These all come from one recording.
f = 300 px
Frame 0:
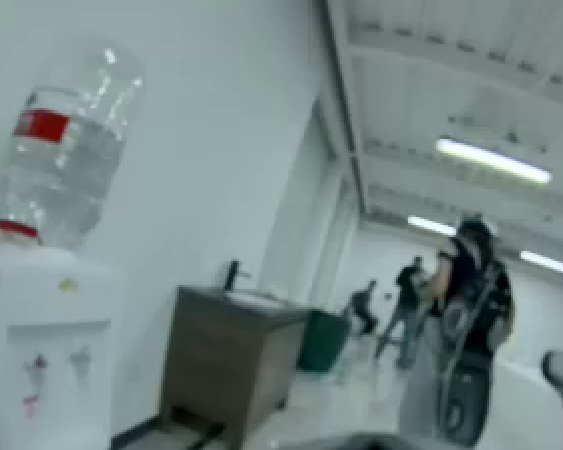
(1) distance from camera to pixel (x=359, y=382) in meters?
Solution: about 2.67m
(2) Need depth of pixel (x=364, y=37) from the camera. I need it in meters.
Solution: about 2.19m
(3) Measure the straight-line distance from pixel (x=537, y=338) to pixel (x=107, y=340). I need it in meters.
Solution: about 5.19m
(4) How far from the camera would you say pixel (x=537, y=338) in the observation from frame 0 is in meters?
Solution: about 3.29m
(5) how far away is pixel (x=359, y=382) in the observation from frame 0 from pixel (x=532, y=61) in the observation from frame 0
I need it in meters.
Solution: about 3.21m
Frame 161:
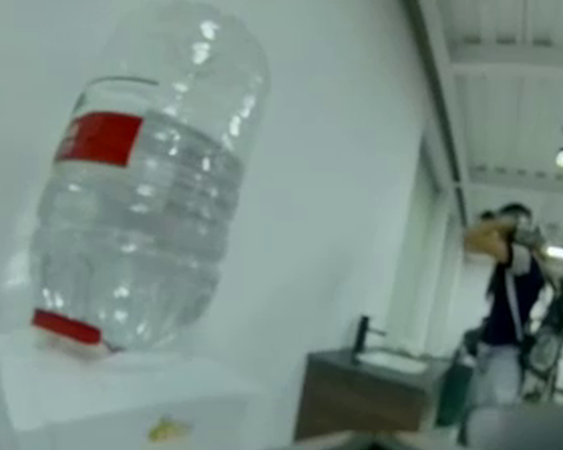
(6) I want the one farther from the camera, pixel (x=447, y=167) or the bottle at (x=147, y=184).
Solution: pixel (x=447, y=167)
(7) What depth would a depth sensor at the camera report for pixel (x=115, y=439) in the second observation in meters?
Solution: about 0.23m
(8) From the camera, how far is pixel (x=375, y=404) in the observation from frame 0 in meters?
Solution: about 2.15m
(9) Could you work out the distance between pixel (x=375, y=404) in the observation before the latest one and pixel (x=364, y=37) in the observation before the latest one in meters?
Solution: about 2.99m
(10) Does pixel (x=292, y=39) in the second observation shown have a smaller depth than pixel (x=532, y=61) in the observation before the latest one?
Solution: yes
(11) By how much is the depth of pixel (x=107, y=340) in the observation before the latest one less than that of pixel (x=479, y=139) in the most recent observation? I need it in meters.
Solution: 2.01m
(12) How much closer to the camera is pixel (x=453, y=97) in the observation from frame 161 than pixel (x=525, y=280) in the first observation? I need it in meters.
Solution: 1.54m
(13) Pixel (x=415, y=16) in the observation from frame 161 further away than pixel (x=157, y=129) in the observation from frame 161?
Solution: yes
